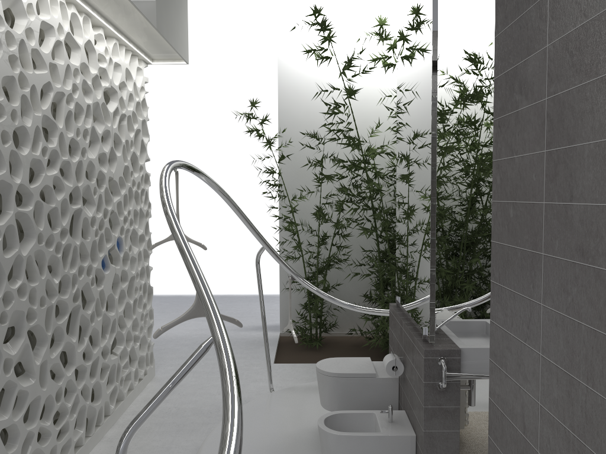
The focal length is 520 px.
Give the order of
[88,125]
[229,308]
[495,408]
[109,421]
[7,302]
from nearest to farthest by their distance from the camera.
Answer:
[495,408], [7,302], [88,125], [109,421], [229,308]

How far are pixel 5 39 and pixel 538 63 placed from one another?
2595 millimetres

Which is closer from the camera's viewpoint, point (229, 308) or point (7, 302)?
point (7, 302)

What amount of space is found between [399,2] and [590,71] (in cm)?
615

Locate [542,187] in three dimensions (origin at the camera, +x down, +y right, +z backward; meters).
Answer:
(-0.10, 0.63, -1.37)

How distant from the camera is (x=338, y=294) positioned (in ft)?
22.8

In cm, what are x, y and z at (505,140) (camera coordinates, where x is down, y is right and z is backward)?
(-27, 63, -163)

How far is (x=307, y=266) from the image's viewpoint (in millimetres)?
6921

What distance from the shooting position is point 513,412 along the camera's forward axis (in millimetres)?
1568

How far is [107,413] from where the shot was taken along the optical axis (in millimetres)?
4118

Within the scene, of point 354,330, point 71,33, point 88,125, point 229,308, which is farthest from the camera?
point 229,308

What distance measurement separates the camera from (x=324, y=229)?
6889 millimetres

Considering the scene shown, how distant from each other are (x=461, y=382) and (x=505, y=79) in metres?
2.44

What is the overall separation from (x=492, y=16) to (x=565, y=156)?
6270mm

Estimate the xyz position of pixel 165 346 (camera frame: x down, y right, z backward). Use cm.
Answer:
(145, -167, -636)

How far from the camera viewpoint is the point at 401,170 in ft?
12.0

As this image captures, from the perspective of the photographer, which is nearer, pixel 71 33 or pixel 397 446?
pixel 397 446

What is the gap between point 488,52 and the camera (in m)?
6.73

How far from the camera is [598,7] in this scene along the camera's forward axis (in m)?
1.10

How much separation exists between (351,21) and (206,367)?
4.60m

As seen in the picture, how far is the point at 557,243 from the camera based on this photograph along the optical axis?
4.24 feet

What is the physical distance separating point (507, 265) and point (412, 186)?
170cm

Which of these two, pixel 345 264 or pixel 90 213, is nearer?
pixel 90 213
